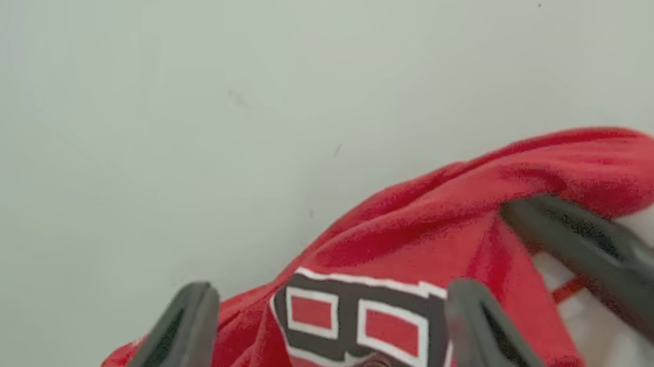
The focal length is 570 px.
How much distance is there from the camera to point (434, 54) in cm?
85.2

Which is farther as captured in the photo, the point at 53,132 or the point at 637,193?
the point at 53,132

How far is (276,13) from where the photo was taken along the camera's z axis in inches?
26.14

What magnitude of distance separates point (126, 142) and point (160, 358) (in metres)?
0.559

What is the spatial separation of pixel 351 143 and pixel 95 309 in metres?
0.407

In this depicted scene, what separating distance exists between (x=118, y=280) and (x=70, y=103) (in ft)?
0.730

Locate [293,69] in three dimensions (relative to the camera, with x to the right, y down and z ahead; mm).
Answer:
(-41, -137, 709)

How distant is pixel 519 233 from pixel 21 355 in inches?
25.75

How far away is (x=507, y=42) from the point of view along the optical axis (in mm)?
949

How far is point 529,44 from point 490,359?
991 millimetres

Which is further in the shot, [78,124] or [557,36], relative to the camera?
[557,36]

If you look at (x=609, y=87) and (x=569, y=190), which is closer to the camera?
(x=569, y=190)

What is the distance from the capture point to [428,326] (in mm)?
127

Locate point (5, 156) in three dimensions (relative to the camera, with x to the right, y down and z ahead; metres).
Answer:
(-0.304, -0.026, 0.537)

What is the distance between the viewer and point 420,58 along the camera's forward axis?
83.7cm

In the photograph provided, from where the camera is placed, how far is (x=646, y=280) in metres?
0.130

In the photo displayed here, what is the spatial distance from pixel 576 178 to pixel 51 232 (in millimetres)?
579

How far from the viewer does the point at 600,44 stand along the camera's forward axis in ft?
3.709

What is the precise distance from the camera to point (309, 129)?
0.762 meters

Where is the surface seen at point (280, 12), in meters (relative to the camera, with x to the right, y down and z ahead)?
(-0.052, -0.191, 0.665)

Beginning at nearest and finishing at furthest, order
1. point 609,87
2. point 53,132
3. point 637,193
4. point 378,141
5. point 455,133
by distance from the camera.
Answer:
1. point 637,193
2. point 53,132
3. point 378,141
4. point 455,133
5. point 609,87

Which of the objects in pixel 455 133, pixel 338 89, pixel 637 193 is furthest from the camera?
pixel 455 133

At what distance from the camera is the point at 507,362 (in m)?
0.085
